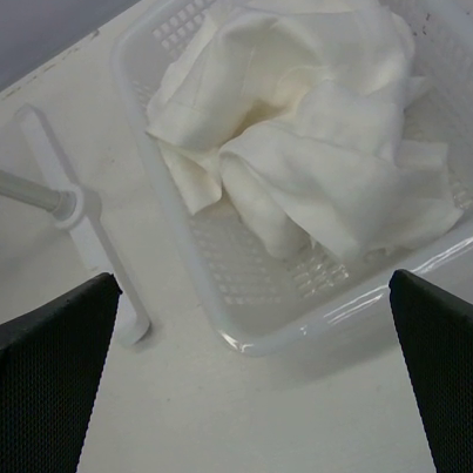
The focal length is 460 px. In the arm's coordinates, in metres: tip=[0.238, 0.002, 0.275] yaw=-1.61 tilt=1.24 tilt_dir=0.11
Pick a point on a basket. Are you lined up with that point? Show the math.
Basket: at (265, 303)
Where the gripper would land, going straight down: (383, 335)
Gap right in the image ≈ -0.086 m
Gap up in the image ≈ 0.025 m
Image right, in the arm's axes = (cos(yaw), sin(yaw)) = (cos(-1.61), sin(-1.61)) = (-0.039, -0.999)
Image up, in the arm's axes = (-sin(yaw), cos(yaw)) = (0.999, -0.039)
Move = gap right × image right + gap up × image up = -0.086 × (-0.039, -0.999) + 0.025 × (0.999, -0.039) = (0.028, 0.085) m
Goal = tip + move = (0.238, 0.002) + (0.028, 0.085) = (0.266, 0.087) m
Length of the move = √(0.028² + 0.085²) = 0.089 m
Lined up (within 0.02 m)? 0.089 ≥ 0.02, so no
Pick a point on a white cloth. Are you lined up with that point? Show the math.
White cloth: at (276, 110)
Where the gripper would land, going straight down: (383, 335)
Gap right in the image ≈ -0.059 m
Gap up in the image ≈ 0.175 m
Image right, in the arm's axes = (cos(yaw), sin(yaw)) = (cos(-1.61), sin(-1.61)) = (-0.039, -0.999)
Image up, in the arm's axes = (-sin(yaw), cos(yaw)) = (0.999, -0.039)
Move = gap right × image right + gap up × image up = -0.059 × (-0.039, -0.999) + 0.175 × (0.999, -0.039) = (0.177, 0.052) m
Goal = tip + move = (0.238, 0.002) + (0.177, 0.052) = (0.415, 0.054) m
Length of the move = √(0.177² + 0.052²) = 0.184 m
Lined up (within 0.02 m)? 0.184 ≥ 0.02, so no
